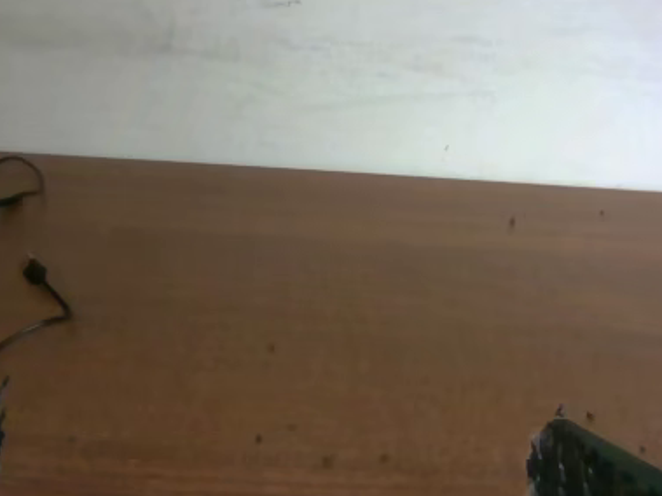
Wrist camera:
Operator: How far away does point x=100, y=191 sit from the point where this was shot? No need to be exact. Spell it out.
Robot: twenty-two inches
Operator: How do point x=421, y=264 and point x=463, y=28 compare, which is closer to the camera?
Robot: point x=421, y=264
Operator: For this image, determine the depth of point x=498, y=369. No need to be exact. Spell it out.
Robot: fifteen inches
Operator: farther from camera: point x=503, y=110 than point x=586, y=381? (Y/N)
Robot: Y
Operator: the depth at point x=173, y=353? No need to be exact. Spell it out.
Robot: fourteen inches
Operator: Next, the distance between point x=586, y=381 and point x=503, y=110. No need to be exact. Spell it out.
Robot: thirteen inches
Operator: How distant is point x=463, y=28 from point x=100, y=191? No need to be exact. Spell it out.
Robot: fifteen inches
